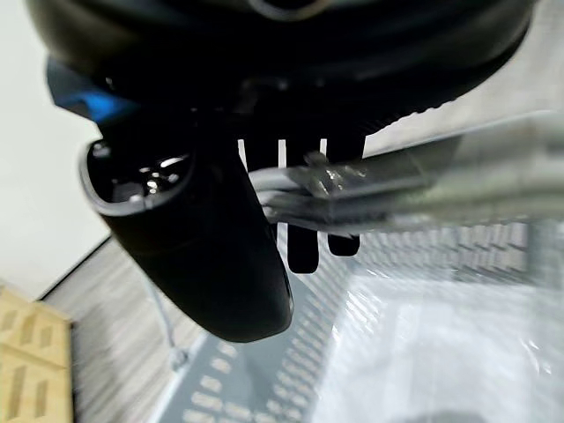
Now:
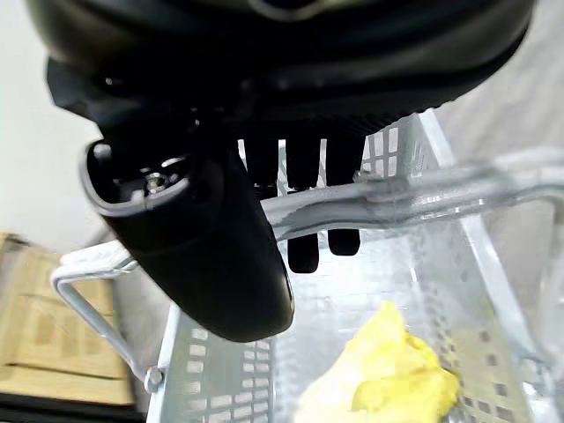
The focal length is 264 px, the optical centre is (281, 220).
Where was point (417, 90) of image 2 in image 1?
on the gripper
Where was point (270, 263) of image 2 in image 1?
on the gripper
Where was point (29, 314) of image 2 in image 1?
out of view
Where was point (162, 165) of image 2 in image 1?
on the gripper
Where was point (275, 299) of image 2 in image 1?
on the gripper
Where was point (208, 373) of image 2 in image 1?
out of view
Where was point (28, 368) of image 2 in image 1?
out of view
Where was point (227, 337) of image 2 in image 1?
on the gripper
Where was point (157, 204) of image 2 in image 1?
on the gripper
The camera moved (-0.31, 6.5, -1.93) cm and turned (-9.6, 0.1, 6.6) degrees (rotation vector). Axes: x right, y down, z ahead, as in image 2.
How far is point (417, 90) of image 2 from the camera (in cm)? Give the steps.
Match in image 1: it moves with the camera, so can't triangulate
Depth ≈ 5.3 cm
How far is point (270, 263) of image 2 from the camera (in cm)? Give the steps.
Match in image 1: it moves with the camera, so can't triangulate
Depth ≈ 7.5 cm
